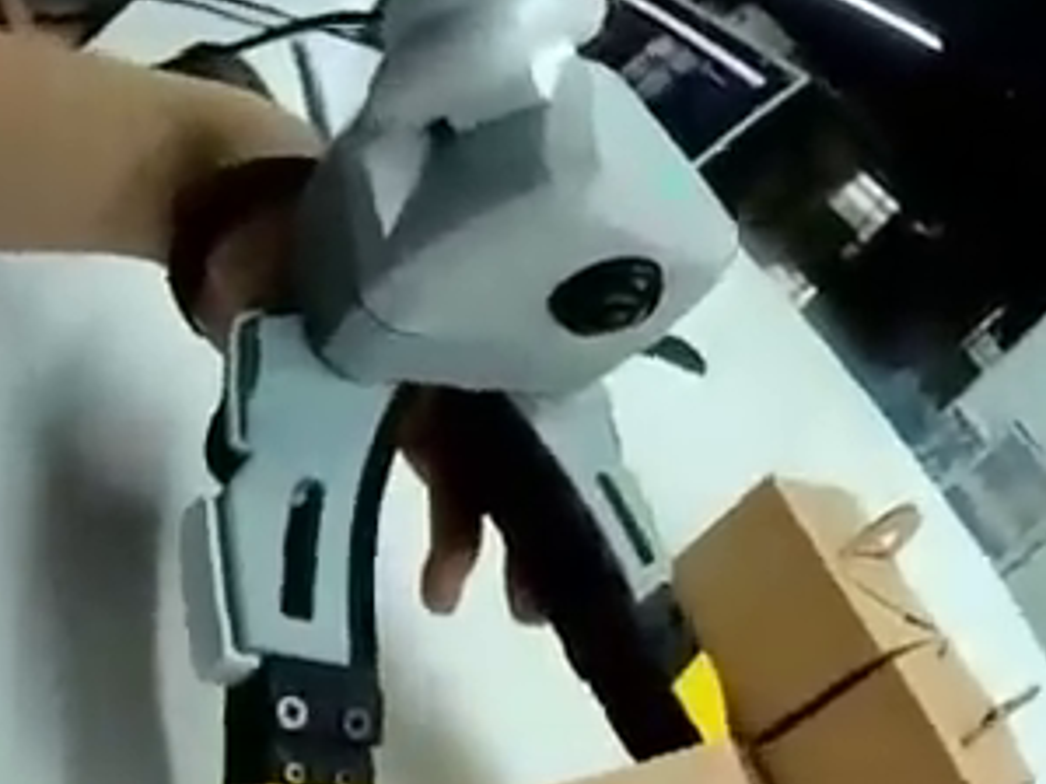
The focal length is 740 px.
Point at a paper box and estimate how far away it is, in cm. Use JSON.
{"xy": [795, 596], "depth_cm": 31.7}
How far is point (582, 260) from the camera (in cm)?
12.4
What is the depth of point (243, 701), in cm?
11.1
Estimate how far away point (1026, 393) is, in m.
4.615
